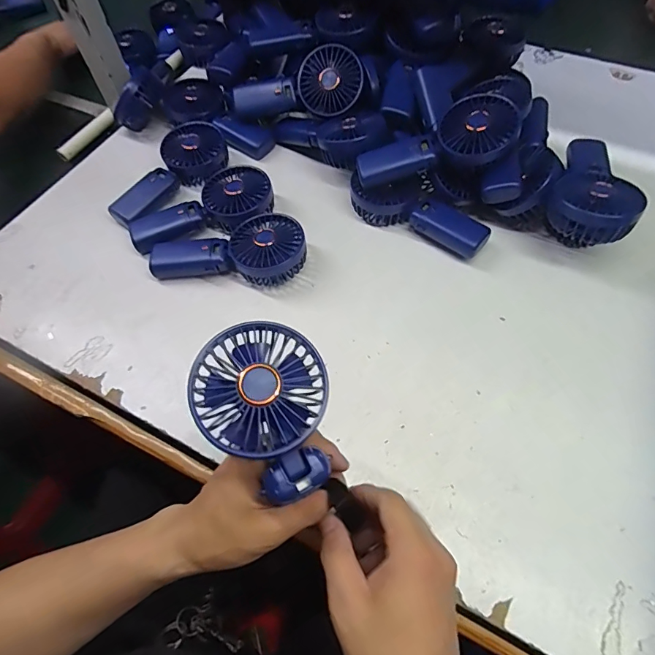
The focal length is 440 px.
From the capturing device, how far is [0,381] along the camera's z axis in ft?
2.84

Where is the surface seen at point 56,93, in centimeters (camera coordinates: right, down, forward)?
(-48.4, -41.7, 79.0)

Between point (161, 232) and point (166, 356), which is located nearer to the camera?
point (166, 356)

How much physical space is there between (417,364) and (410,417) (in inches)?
2.40

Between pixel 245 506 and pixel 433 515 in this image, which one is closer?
pixel 245 506

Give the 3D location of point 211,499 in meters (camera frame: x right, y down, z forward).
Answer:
(-0.080, 0.119, 0.305)

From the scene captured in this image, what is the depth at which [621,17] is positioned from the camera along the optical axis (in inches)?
39.63

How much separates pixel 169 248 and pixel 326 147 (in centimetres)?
22.8

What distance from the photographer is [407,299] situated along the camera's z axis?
515mm

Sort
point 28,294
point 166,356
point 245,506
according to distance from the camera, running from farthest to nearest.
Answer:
point 28,294 > point 166,356 > point 245,506

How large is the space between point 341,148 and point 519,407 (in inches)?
14.23

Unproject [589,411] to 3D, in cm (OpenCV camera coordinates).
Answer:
(26.1, 8.4, 44.0)

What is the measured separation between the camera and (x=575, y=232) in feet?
1.52

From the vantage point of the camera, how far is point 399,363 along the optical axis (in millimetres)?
470

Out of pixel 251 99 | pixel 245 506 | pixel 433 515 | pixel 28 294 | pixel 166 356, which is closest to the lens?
pixel 245 506

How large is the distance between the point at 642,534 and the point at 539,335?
0.20m

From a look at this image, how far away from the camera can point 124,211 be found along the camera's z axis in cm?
57.4

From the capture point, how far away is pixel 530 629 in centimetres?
34.5

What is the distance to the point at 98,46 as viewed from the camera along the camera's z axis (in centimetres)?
64.3

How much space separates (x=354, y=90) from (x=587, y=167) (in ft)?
0.99

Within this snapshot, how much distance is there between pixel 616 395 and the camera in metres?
0.45

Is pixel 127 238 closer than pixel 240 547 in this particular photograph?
No

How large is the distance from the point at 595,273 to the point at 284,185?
0.41 m
